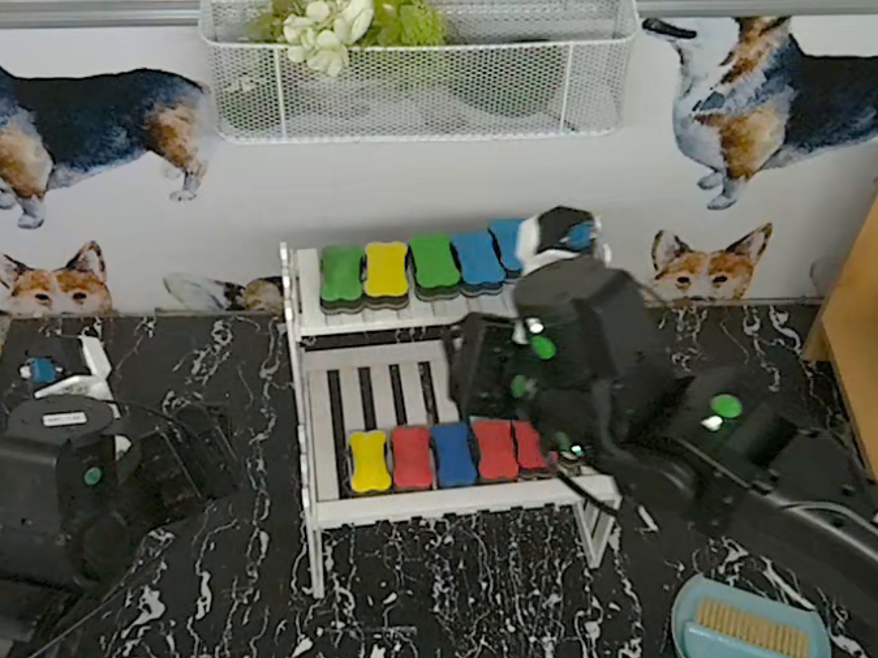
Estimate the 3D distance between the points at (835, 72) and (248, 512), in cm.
78.8
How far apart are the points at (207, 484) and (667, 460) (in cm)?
31.6
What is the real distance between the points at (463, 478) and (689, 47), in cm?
51.9
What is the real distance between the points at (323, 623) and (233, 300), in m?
0.48
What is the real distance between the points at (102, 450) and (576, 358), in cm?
27.0
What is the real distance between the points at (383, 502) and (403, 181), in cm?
42.2
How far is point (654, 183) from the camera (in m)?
1.15
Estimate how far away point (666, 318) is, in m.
1.25
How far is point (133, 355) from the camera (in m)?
1.21
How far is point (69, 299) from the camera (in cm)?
127.0
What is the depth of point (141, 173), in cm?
111.3
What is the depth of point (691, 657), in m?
0.92
